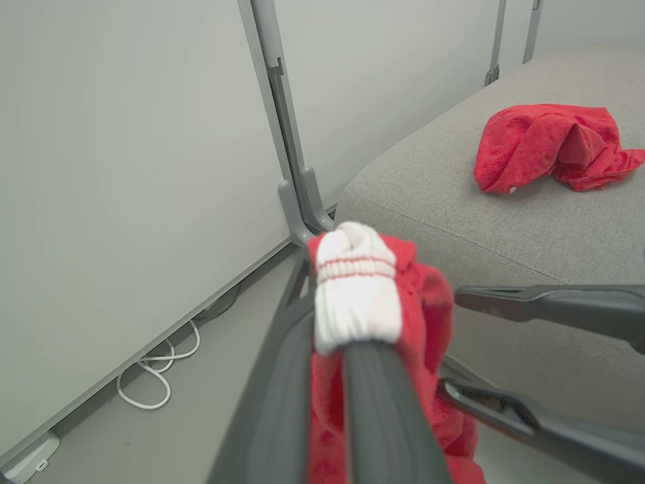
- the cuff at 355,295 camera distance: 65 mm
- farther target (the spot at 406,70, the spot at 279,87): The spot at 406,70
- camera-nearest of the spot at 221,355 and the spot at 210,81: The spot at 210,81
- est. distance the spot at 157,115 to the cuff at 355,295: 594 mm
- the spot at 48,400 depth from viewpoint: 585 mm
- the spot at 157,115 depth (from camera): 540 mm
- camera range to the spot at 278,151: 747 mm
